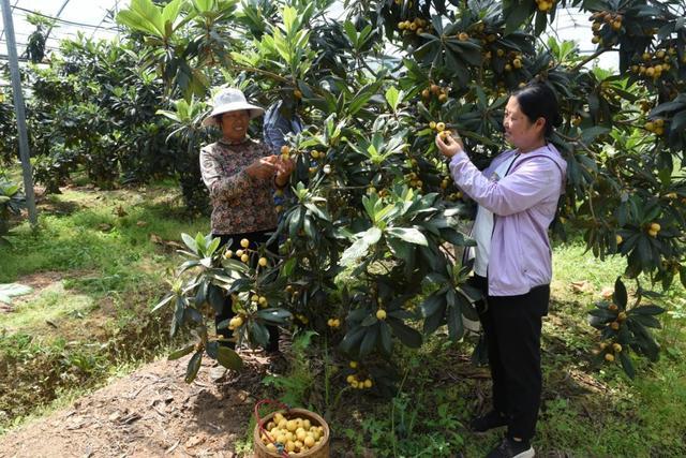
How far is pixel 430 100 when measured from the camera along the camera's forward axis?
241 cm

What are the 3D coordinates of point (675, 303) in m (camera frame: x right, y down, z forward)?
(2.56, 0.57, 3.98)

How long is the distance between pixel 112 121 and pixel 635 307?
21.2ft

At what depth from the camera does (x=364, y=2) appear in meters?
2.98

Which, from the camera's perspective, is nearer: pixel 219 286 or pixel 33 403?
pixel 219 286

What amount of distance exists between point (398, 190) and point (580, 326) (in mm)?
2281

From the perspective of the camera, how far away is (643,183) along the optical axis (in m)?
2.54

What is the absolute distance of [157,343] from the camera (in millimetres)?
3783

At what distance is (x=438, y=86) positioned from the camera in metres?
2.39

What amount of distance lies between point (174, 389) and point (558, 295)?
3017mm

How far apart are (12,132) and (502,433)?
8939 mm

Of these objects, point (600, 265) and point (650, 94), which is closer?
point (650, 94)

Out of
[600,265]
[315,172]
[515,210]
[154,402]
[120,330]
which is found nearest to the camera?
[515,210]

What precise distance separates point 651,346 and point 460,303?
47.9 inches

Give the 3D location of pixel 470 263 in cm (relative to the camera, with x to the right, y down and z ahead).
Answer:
(53, 14, 217)

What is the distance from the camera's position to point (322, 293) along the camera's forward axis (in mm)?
2717

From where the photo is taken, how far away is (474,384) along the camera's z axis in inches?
112

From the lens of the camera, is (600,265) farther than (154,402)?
Yes

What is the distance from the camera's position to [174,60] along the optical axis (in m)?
2.39

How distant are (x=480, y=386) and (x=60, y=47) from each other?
9.30 metres

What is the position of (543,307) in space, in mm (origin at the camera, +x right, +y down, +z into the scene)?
(791, 308, 2037)

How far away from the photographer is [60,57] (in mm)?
9352

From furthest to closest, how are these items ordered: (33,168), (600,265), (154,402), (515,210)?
(33,168) → (600,265) → (154,402) → (515,210)
